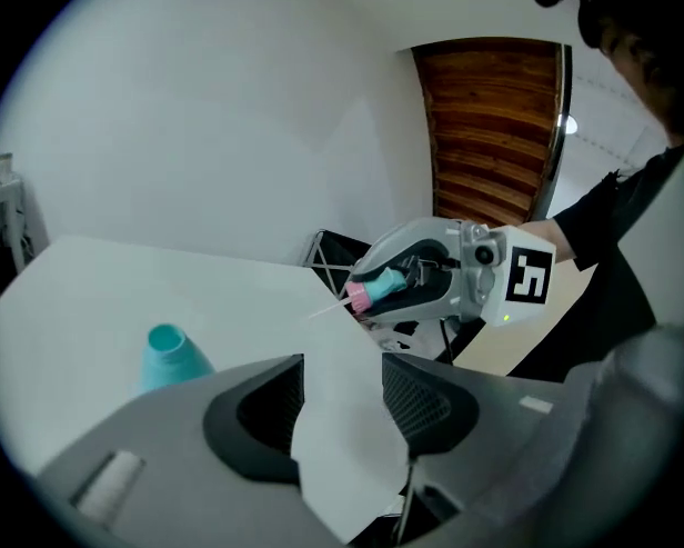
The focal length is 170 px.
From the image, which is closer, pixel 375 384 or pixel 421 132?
pixel 375 384

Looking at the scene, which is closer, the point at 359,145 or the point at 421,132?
the point at 359,145

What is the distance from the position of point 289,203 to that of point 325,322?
98.4 centimetres

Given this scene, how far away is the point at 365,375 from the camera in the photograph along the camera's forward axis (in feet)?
0.938

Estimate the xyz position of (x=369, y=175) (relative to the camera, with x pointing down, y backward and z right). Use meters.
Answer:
(-0.852, -1.314, 0.232)

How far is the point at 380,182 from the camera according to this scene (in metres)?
1.430

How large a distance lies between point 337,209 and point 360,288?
1.312 m

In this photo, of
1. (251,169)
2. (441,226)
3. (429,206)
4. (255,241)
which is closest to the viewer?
(441,226)

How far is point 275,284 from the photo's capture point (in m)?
0.421

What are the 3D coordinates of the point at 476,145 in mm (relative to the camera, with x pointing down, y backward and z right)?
(-1261, -1119, 1307)

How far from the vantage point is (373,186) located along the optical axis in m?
1.411

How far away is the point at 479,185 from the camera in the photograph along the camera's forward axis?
142.2cm

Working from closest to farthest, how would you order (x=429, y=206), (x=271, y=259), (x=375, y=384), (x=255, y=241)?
(x=375, y=384)
(x=255, y=241)
(x=271, y=259)
(x=429, y=206)

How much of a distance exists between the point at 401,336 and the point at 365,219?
1412mm

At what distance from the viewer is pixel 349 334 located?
38.2 centimetres

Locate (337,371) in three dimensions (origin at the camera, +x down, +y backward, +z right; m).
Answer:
(0.167, -0.263, -0.009)

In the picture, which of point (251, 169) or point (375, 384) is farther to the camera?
point (251, 169)

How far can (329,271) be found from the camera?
4.112 ft

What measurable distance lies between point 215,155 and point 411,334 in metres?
2.454

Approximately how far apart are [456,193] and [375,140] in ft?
4.518

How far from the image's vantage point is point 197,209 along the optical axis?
755 millimetres

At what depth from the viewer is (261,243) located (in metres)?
1.131

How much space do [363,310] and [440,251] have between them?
95 millimetres
